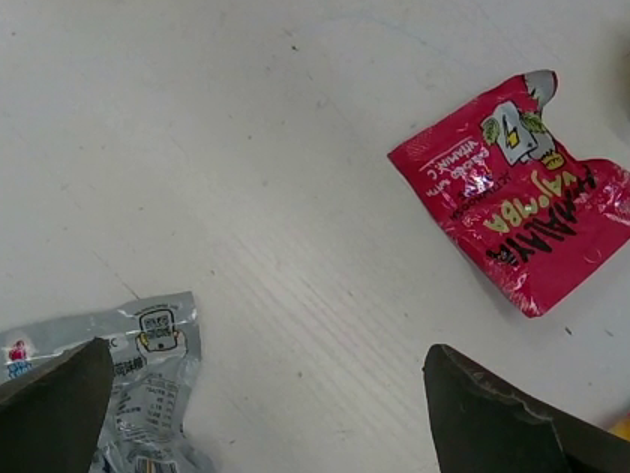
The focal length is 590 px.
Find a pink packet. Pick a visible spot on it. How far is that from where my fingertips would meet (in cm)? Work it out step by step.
Where the fingertips would meet: at (266, 358), depth ≈ 14.9 cm
Pink packet: at (536, 215), depth ≈ 28.3 cm
Ahead = object depth - fingertip depth = 28.3 - 14.9 = 13.4 cm
Right of the fingertips ≈ 12.4 cm
Down from the fingertips ≈ -5.4 cm
Distance = √(ahead² + right² + down²) = √(13.4² + 12.4² + (-5.4)²) = 19.0 cm
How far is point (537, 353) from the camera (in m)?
0.285
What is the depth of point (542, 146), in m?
0.277
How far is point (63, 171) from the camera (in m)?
0.275
